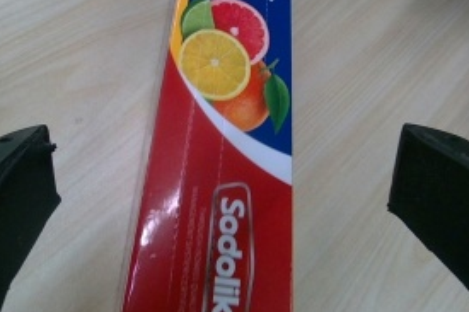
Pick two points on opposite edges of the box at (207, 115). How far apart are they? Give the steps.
Real span: about 5.1 cm
Opposite edges: (156, 115), (290, 115)
Span in pixels = 290 - 156 = 134 px
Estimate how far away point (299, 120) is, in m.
0.20
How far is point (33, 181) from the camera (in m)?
0.08
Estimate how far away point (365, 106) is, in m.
0.22
